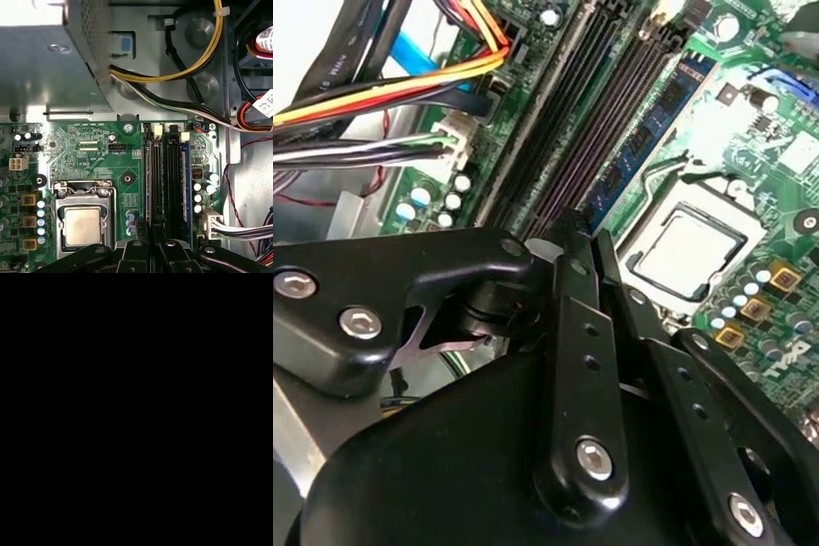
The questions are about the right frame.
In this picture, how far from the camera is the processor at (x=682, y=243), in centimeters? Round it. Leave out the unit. 19
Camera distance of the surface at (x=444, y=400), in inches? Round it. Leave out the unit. 3
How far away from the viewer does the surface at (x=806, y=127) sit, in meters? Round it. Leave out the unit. 0.17
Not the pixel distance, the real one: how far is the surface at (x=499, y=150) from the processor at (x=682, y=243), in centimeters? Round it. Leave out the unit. 8
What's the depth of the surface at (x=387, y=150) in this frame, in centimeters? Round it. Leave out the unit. 13
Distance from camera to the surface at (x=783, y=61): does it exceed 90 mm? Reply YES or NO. YES
